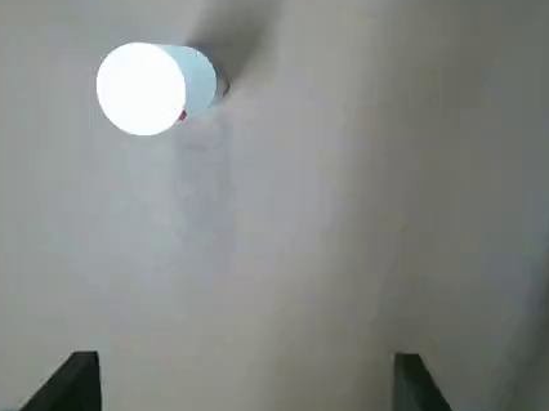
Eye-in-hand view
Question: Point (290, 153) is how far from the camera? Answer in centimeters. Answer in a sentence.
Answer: Point (290, 153) appears at a camera distance of 51 cm.

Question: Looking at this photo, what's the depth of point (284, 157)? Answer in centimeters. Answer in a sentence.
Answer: Looking through the camera, point (284, 157) is about 51 cm away.

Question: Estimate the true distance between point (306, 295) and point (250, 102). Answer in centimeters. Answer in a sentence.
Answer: The segment joining point (306, 295) and point (250, 102) has a length of 22 cm.

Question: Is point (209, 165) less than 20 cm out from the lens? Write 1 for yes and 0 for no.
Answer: 0

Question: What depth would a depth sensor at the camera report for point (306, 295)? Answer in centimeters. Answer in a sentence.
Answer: As far as I can tell, point (306, 295) is 55 cm from the camera.

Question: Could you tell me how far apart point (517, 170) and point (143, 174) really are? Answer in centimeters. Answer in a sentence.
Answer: From point (517, 170) to point (143, 174) it is 38 cm.

